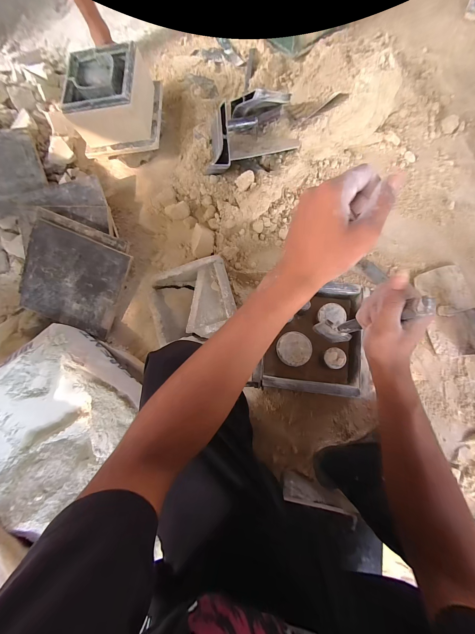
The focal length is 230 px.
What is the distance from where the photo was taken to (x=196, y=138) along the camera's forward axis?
0.705 m

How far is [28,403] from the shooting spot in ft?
2.039

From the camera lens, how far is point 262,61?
751 mm

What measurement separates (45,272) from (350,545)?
0.939 meters

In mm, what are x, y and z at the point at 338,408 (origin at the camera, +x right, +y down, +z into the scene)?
(257, 232, 592)

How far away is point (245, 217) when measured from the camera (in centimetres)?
65.0

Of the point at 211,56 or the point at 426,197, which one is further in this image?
the point at 211,56

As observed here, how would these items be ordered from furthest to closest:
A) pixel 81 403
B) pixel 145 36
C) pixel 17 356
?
pixel 145 36 → pixel 81 403 → pixel 17 356

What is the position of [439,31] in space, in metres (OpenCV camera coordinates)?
(0.629, -0.888, 0.725)

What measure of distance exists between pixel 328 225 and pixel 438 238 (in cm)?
65.8

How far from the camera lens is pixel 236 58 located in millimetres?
771

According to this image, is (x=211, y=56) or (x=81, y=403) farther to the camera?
(x=211, y=56)

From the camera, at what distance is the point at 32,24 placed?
0.942m

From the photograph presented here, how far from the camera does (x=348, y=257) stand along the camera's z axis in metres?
0.209

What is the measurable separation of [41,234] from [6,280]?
0.905 ft

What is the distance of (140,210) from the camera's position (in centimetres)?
74.8

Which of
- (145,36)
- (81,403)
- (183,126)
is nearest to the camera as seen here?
(81,403)

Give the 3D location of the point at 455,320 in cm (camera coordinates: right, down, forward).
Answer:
(54.6, 1.0, 58.4)

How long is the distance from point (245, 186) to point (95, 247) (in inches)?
16.67

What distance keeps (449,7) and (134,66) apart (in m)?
0.999

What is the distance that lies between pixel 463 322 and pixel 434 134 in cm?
56.2

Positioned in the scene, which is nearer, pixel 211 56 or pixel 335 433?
pixel 335 433

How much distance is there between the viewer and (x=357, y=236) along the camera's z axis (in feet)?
0.657
